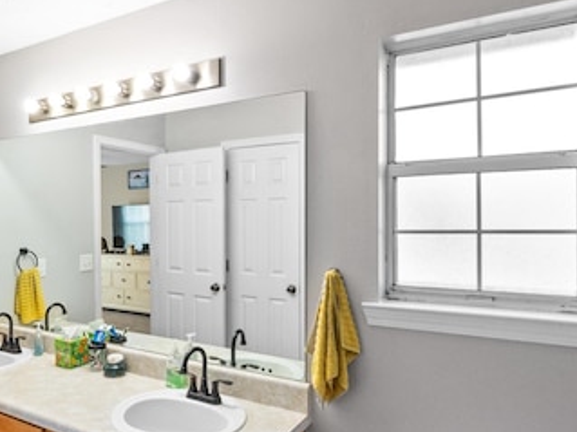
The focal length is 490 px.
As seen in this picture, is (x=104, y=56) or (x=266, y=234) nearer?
(x=266, y=234)

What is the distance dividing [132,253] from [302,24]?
3.98ft

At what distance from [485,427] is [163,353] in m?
1.23

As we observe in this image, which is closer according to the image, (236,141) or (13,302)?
(236,141)

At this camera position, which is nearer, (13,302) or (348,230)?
(348,230)

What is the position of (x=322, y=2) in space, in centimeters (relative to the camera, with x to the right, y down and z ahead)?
(11, -77, 181)

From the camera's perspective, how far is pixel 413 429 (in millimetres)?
1680

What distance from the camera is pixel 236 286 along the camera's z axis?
1.94 metres

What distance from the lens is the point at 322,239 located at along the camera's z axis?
181cm

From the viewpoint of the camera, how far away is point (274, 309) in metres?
1.89

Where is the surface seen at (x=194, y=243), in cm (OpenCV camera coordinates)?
(-40, 11, 201)

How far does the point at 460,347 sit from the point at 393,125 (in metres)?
0.77

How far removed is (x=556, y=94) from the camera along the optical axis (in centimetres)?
168

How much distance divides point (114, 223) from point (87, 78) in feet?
2.46

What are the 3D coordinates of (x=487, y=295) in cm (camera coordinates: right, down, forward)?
(61, 25, 171)

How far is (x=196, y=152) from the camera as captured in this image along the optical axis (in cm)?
201

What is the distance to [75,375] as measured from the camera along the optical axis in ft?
6.79

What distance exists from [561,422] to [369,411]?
1.74 feet

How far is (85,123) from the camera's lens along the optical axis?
233 cm

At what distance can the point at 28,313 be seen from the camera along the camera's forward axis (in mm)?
2486

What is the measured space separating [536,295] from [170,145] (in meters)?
1.42
